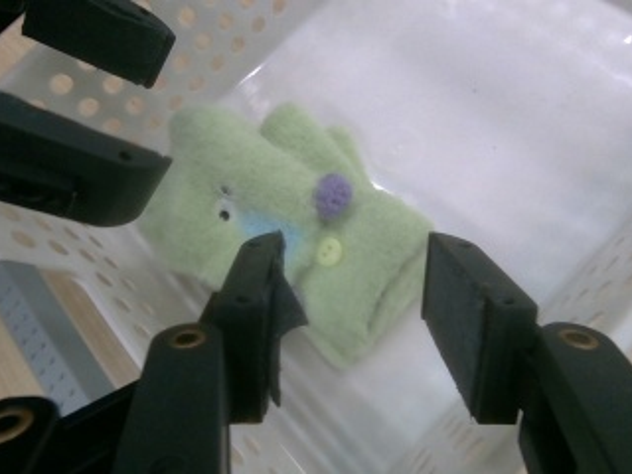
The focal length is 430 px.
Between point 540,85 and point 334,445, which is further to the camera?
point 540,85

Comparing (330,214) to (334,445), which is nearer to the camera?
(330,214)

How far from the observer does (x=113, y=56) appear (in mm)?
144

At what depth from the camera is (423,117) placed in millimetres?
214

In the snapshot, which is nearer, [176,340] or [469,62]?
[176,340]

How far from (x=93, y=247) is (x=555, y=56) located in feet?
0.793

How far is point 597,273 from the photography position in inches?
5.95

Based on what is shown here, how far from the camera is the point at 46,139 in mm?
73

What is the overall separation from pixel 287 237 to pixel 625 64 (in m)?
0.181

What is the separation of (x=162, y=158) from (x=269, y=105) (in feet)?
0.464

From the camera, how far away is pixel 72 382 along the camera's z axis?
12.2 cm

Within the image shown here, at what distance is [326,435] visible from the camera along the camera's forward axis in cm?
18.2

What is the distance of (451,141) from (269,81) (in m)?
0.106

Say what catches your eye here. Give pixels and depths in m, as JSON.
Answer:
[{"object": "folded green fleece cloth", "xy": [293, 212], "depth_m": 0.155}]

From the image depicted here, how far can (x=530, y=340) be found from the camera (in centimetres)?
7.0

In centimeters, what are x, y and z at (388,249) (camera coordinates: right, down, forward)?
(2.6, 0.5, 15.4)

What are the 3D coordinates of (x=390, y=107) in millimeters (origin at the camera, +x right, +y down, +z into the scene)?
(38, -66, 220)

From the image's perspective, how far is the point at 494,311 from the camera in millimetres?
69
